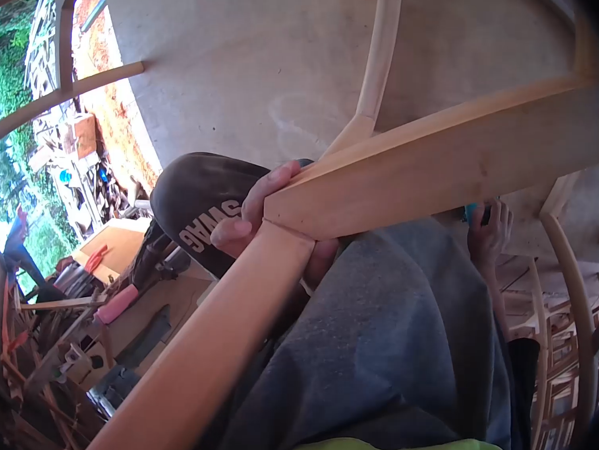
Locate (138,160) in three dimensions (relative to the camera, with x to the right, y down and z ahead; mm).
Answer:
(-1744, -713, 2180)

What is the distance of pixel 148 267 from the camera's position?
0.993m

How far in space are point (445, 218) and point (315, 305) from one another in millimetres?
511

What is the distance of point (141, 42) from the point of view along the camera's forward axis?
0.505 meters

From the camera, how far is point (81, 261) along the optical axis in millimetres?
1762

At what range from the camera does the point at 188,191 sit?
0.293m

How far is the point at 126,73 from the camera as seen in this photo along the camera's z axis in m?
0.590

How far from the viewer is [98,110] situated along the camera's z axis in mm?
1956

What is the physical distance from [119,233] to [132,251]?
516mm

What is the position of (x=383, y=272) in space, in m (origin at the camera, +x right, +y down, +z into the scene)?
(0.050, 0.028, 0.137)

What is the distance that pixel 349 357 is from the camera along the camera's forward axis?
0.319ft

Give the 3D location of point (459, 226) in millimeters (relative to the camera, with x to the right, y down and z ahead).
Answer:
(396, 5, 506)

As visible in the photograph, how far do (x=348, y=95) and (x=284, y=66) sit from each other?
6.31 inches

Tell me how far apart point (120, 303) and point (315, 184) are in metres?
1.123

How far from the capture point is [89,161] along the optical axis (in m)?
2.533

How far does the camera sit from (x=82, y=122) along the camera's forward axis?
1932mm
